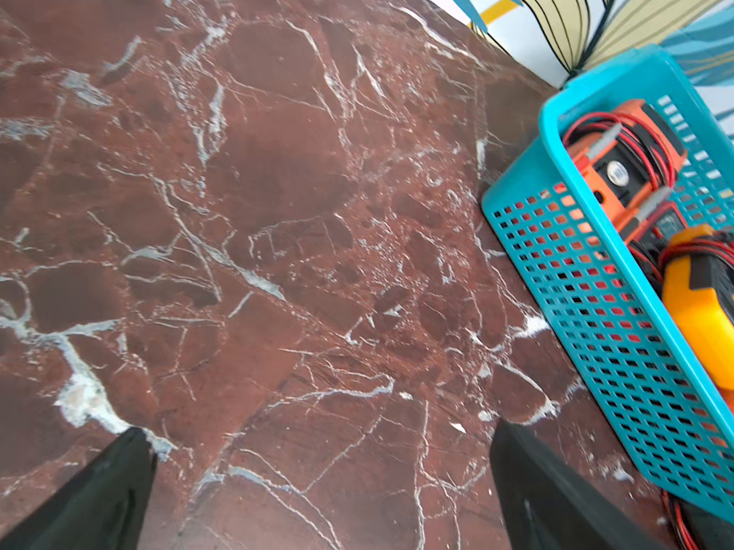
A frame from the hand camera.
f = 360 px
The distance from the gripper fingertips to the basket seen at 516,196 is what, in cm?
27.1 cm.
